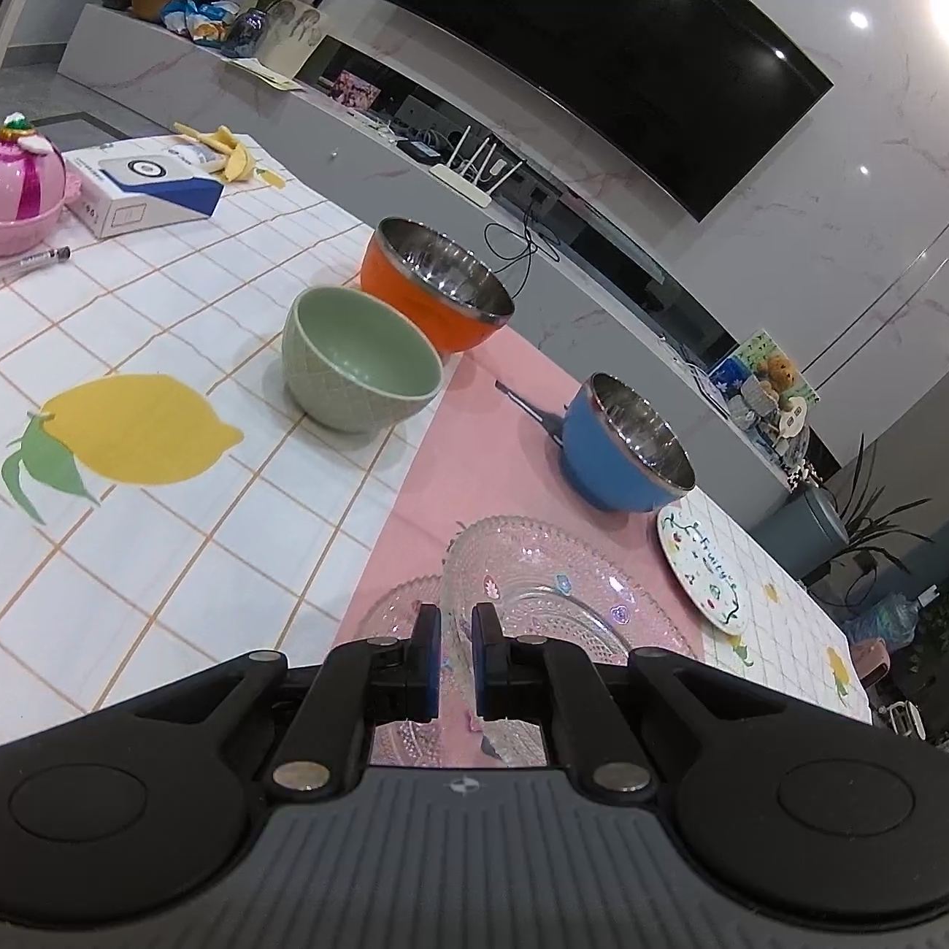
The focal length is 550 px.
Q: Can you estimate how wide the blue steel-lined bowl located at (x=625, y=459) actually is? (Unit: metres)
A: That'd be about 0.109 m.
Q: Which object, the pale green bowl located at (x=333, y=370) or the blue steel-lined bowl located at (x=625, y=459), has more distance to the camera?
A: I think the blue steel-lined bowl.
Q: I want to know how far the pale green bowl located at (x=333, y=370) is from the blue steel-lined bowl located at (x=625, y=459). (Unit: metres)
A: Somewhere around 0.225 m.
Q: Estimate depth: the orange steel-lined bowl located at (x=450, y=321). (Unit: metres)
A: Roughly 0.368 m from the viewpoint.
